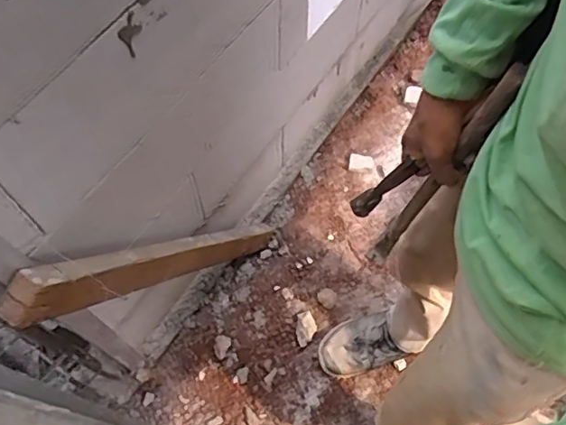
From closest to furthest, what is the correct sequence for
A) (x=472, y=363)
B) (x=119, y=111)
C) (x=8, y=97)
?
1. (x=8, y=97)
2. (x=472, y=363)
3. (x=119, y=111)

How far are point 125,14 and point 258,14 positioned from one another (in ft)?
1.023

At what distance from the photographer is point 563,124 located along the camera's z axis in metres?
0.343

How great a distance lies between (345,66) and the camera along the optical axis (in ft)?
4.680

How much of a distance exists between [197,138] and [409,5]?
3.417 feet

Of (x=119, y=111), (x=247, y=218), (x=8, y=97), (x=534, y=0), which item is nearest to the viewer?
(x=534, y=0)

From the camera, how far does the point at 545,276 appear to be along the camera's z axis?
487mm

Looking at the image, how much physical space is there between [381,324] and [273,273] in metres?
0.294

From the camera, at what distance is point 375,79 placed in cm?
163.4

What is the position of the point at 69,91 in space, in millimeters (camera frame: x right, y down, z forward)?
(-222, -126, 592)

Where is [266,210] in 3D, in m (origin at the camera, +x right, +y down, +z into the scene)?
(-0.041, -0.005, 1.423)

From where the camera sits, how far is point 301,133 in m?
1.426

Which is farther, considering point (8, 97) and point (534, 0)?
point (8, 97)

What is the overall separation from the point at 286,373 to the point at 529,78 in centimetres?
95.4

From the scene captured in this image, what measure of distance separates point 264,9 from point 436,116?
1.434ft

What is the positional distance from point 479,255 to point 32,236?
0.511 metres

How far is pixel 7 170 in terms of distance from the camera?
577 millimetres

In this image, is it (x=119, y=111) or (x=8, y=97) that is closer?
(x=8, y=97)

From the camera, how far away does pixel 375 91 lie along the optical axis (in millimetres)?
1629

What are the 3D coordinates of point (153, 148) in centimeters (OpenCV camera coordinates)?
(-18.8, -9.4, 82.1)

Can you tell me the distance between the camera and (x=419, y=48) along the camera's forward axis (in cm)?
170.8

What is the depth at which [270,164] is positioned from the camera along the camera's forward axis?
1.351 meters

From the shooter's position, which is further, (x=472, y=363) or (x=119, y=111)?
(x=119, y=111)
